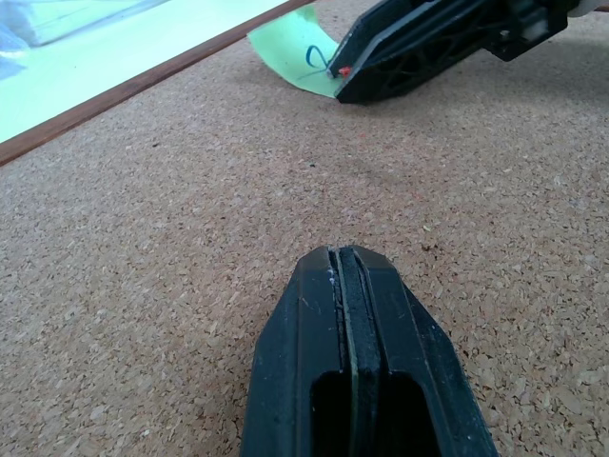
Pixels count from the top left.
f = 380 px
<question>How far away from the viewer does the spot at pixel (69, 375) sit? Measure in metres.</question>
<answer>0.100 m</answer>
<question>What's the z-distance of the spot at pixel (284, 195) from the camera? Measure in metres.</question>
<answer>0.141 m</answer>
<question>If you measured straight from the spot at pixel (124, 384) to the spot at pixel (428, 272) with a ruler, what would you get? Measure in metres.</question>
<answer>0.088 m</answer>
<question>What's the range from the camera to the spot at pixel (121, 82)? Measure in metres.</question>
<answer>0.242 m</answer>
